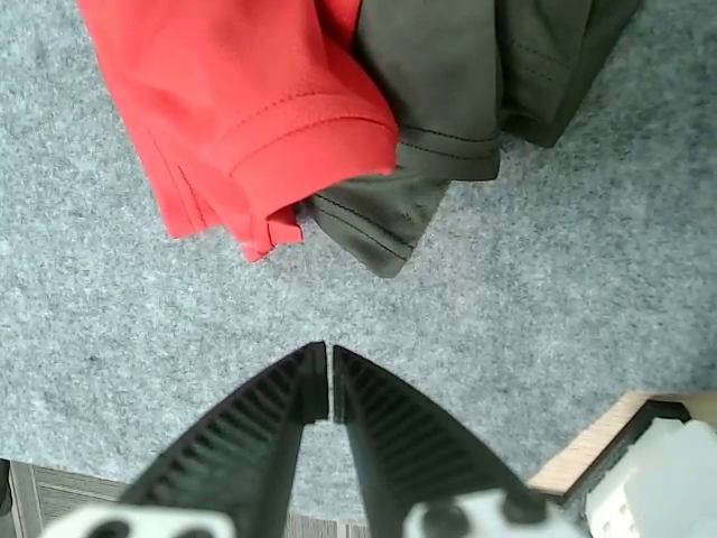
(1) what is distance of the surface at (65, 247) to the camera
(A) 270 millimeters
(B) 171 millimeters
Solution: (A)
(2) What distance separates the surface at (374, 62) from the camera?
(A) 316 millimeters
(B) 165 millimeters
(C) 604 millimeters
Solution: (B)
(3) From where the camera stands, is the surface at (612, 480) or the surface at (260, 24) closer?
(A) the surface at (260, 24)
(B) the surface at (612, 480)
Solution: (A)
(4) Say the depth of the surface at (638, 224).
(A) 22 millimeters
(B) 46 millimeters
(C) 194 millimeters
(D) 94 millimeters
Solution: (C)
